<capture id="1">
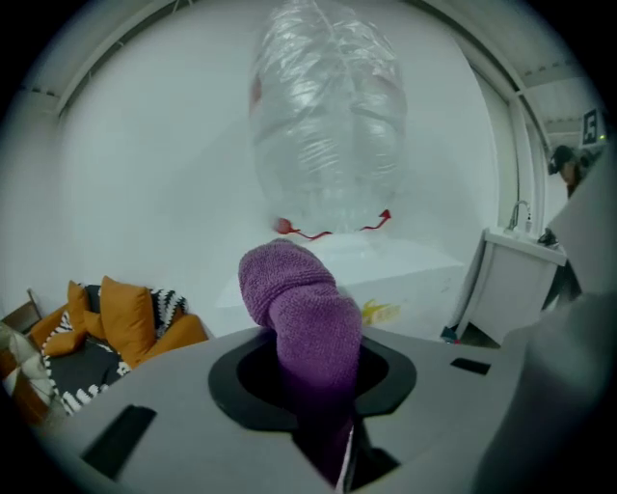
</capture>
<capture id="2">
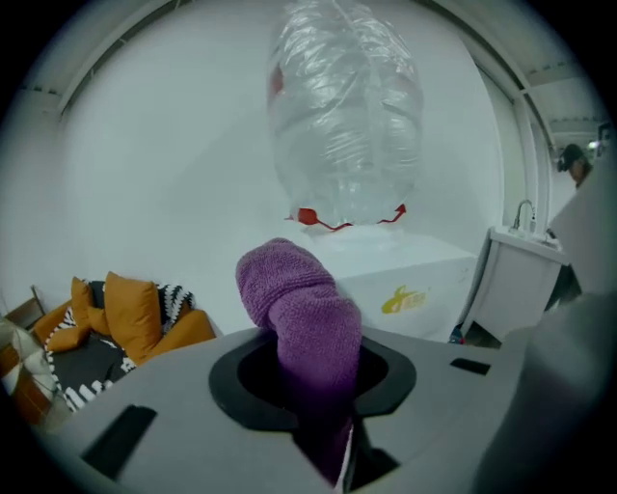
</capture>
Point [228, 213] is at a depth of seventeen inches.
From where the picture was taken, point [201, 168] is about sixteen inches away.
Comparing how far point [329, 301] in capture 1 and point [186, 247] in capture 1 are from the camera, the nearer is point [329, 301] in capture 1.
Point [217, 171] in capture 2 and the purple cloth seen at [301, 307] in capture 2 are twenty-one inches apart.
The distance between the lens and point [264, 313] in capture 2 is three inches.
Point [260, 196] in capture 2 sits seventeen inches from the camera.
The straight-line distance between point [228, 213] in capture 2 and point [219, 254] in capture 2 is six inches.
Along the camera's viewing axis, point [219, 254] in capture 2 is nineteen inches out.
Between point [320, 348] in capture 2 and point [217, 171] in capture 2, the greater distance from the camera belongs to point [217, 171] in capture 2.
